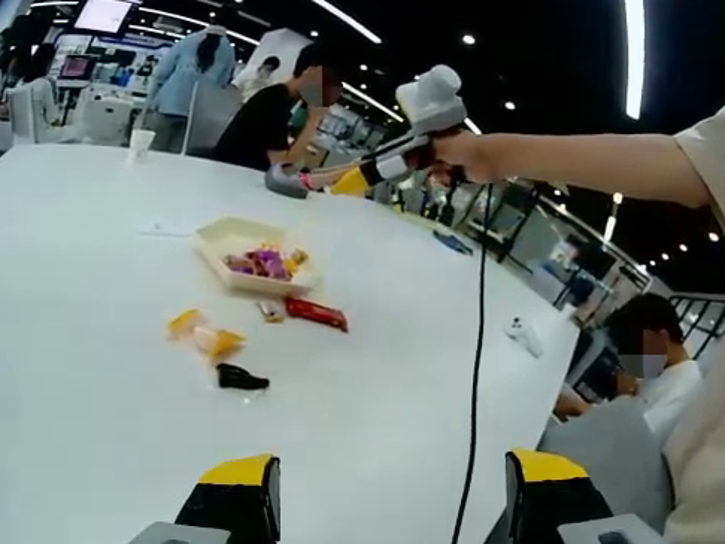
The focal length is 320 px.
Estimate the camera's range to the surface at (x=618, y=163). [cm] Around 23.9 centimetres.
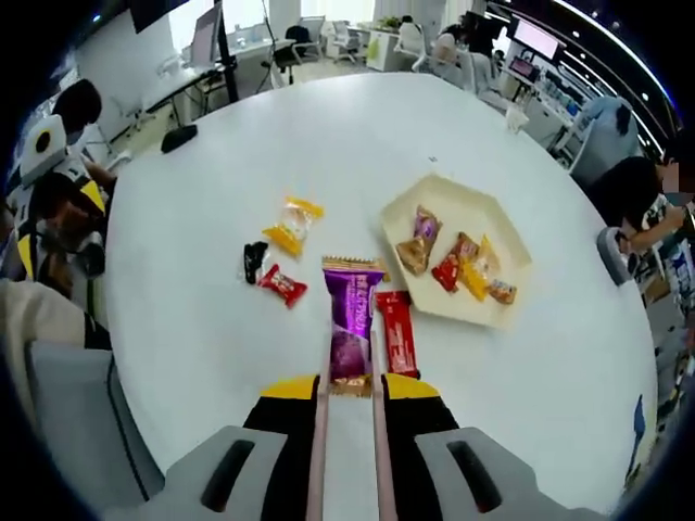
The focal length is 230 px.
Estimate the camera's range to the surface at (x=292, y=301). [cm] Around 22.5 centimetres.
